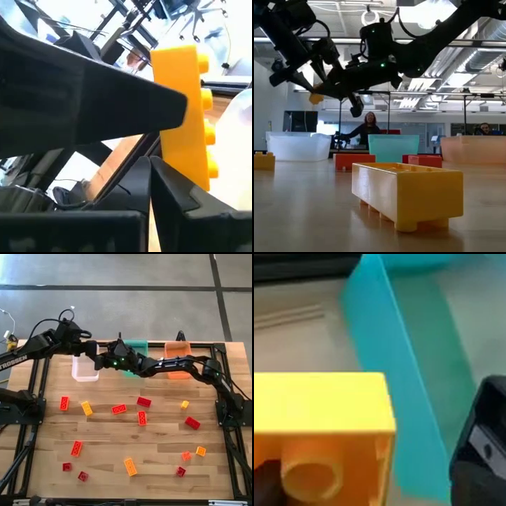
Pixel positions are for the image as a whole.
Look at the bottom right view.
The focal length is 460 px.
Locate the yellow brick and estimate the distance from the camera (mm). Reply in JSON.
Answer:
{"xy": [310, 452], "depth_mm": 94}

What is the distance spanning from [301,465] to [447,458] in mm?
195

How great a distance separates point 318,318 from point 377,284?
0.06 metres

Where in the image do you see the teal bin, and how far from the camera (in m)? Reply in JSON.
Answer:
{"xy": [448, 314], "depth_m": 0.408}

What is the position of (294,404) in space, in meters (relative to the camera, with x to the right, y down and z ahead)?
(-0.019, 0.005, 0.100)

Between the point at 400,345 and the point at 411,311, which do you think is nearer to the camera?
the point at 400,345

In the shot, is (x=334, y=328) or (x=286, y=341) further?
(x=334, y=328)

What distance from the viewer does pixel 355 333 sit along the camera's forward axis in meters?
0.34

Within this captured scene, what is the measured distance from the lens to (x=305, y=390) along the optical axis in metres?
0.10

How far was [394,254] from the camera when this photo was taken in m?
0.34

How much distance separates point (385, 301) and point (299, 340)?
0.226 ft

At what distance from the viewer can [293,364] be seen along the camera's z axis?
315mm

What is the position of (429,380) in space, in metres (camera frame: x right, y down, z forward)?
(0.039, 0.000, 0.379)

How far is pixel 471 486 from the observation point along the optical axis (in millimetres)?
95

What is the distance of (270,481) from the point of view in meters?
0.09

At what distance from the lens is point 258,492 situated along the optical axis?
0.08 m

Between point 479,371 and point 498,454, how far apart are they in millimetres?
219

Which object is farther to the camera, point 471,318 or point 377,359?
point 471,318

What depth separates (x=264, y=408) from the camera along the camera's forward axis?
0.321ft
